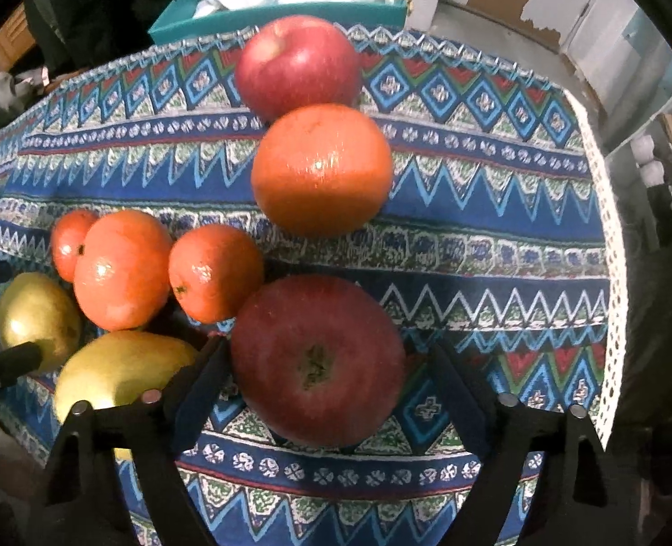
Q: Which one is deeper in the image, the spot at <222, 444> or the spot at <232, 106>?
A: The spot at <232, 106>.
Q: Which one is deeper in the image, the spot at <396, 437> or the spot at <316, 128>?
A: The spot at <396, 437>.
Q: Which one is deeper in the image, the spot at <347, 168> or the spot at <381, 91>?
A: The spot at <381, 91>.
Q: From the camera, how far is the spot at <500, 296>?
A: Around 13.8 cm.
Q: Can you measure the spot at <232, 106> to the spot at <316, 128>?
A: Around 10.9 cm.
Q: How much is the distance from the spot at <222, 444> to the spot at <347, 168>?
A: Around 15.0 cm.
